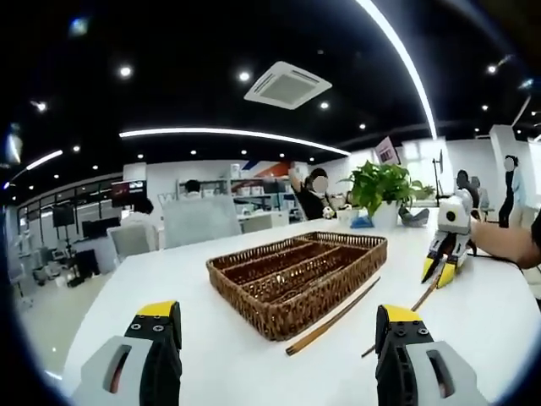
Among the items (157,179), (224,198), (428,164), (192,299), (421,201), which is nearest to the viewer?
(192,299)

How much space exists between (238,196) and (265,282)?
566.7 cm

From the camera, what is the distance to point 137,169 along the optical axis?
3919 millimetres

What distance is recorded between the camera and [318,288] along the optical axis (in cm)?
20.4

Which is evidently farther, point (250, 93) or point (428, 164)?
point (428, 164)

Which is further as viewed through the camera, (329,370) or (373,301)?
(373,301)

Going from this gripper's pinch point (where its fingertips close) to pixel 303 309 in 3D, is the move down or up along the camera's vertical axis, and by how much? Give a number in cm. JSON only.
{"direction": "down", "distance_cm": 5.3}

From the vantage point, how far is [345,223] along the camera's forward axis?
93.0cm

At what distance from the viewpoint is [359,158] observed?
5.098 meters

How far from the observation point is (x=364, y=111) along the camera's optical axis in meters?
2.989

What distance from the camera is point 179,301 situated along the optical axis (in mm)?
269

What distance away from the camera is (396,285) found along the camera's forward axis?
0.246 meters

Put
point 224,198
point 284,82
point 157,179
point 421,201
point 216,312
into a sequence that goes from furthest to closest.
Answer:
1. point 157,179
2. point 421,201
3. point 284,82
4. point 224,198
5. point 216,312

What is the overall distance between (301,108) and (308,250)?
3.494 m

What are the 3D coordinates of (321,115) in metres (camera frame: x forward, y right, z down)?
(3.337, 0.891, -2.269)

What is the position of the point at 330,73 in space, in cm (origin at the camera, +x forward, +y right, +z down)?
(186.4, 72.9, -212.8)

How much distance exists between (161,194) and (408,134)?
721.9 centimetres

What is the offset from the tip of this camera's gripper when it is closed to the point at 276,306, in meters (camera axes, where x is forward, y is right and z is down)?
(0.045, -0.001, 0.039)

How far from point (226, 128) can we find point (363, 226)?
3.711 m

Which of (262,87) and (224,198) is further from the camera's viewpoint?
(262,87)

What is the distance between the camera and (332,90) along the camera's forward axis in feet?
7.747

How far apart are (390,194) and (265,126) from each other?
3.743 meters

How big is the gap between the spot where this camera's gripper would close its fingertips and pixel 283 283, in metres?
0.166

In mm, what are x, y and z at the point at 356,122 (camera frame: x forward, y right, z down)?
(3544, 1813, -2339)

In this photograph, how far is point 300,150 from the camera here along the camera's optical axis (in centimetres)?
592.6

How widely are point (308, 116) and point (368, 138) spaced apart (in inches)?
84.53

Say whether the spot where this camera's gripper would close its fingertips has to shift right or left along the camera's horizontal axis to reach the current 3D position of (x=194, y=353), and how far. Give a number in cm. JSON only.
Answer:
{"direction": "left", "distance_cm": 9.7}
